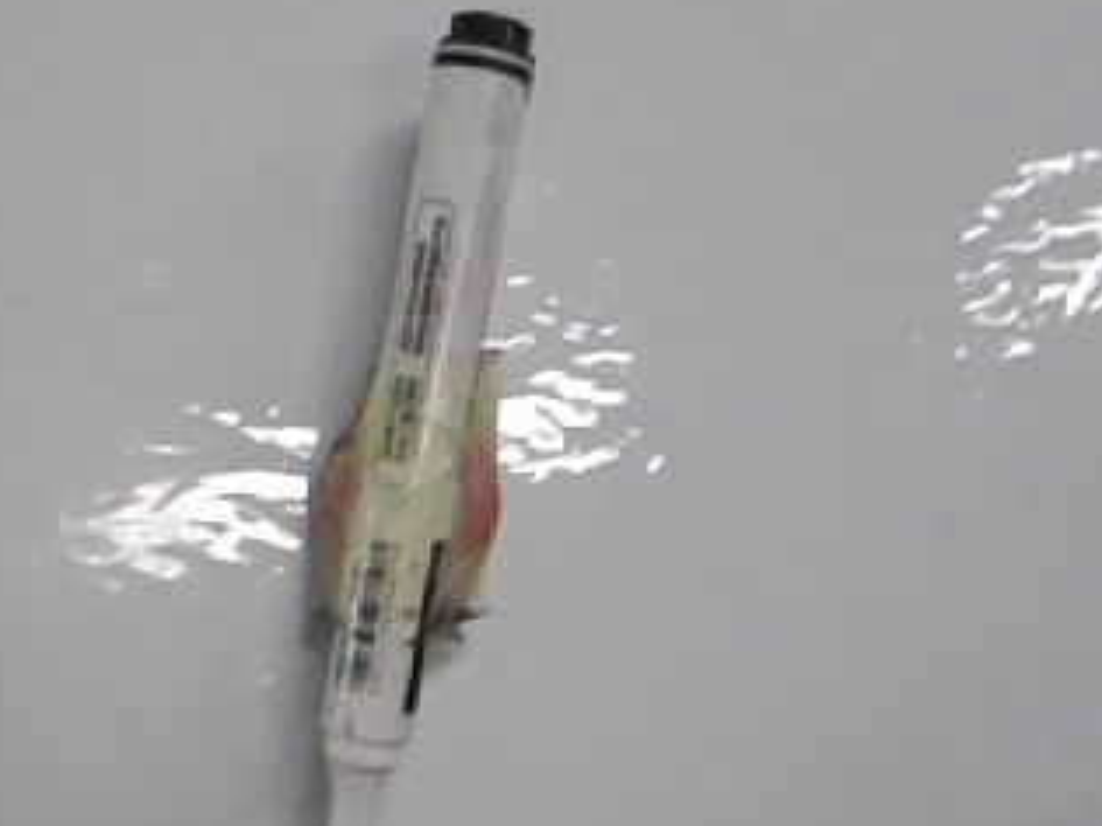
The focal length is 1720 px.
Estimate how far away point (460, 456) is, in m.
0.265
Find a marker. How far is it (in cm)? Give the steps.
Position in the image: (418, 435)
Edge pixels: (349, 438), (469, 464)
Size in pixels = √((469 - 349)² + (464 - 438)²) = 123 px
Real size ≈ 1.9 cm
Distance from the camera = focal length × real size / size in pixels = 1720 × 1.9 / 123 = 26.6 cm
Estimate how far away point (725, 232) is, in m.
0.294
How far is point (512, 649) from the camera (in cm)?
29.4
